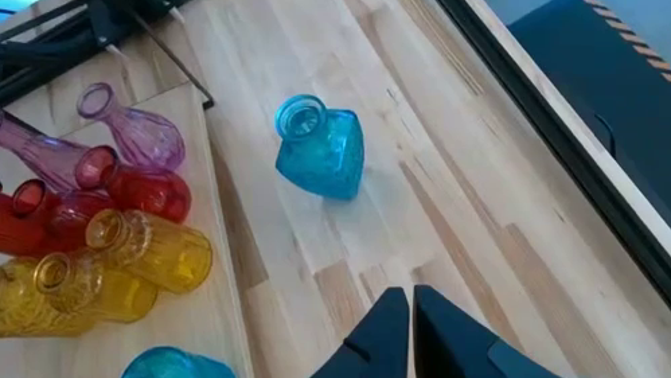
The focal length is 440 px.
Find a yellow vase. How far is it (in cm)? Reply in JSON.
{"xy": [152, 248], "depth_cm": 36.5}
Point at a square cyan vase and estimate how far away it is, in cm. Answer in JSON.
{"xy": [320, 156], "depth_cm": 38.7}
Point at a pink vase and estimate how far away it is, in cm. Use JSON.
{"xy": [147, 136], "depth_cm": 43.8}
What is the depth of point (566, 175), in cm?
43.1
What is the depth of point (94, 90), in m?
0.395
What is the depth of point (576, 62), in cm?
139.2
